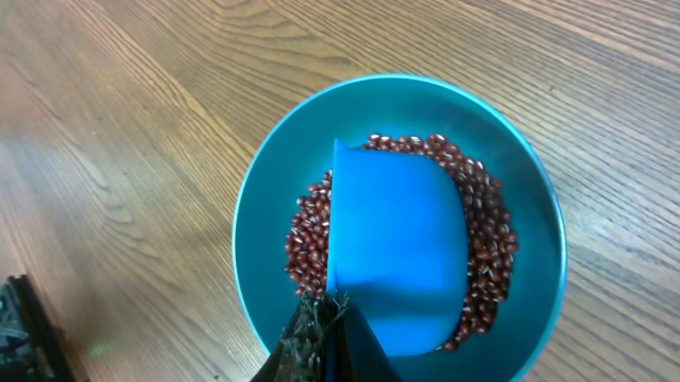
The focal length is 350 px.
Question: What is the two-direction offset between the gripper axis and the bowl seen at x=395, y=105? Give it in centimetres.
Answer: In the end effector's frame, pointing the fingers straight at the bowl seen at x=395, y=105 calls for a shift of 3.2 cm to the right and 3.4 cm up.

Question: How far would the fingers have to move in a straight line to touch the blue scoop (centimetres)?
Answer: The blue scoop lies roughly 3.0 cm from the fingertips.

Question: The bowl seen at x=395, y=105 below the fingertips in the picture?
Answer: No.

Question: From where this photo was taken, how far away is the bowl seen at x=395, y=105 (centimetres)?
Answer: From the lens, the bowl seen at x=395, y=105 is about 19.3 cm away.

